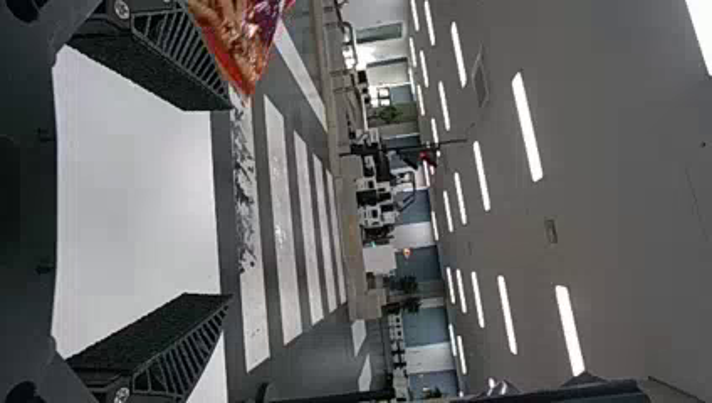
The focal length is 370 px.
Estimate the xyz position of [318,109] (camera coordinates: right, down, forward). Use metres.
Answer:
(-0.737, -1.526, 6.179)

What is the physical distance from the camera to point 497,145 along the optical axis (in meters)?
5.38

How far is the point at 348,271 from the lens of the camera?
6699 millimetres

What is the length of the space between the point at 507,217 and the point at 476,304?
3.87m

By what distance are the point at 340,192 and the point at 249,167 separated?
13.882ft

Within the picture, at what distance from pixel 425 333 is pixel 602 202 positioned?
13346 millimetres

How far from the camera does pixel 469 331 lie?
9915 mm

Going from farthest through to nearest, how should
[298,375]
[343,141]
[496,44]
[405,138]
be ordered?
[405,138] → [343,141] → [496,44] → [298,375]

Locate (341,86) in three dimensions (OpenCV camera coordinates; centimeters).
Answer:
(-42.3, -239.8, 769.4)

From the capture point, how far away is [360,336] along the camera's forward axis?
7.23m

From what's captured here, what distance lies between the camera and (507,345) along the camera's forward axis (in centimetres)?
625.6

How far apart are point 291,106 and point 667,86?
137.33 inches

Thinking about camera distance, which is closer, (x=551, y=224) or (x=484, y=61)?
(x=551, y=224)

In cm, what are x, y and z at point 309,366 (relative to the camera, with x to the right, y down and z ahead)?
(-51.5, 165.8, 360.4)

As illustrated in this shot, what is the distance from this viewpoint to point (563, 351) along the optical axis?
4.01 metres

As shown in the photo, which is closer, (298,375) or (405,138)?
(298,375)

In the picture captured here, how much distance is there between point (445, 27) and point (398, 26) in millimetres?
6212

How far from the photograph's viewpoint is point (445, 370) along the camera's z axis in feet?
47.79

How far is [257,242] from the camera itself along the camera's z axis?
108.17 inches

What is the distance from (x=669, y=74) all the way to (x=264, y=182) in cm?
283.1

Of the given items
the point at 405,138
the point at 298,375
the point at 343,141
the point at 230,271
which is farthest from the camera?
the point at 405,138

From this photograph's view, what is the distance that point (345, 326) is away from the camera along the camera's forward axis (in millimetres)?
5861

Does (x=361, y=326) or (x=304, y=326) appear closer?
(x=304, y=326)
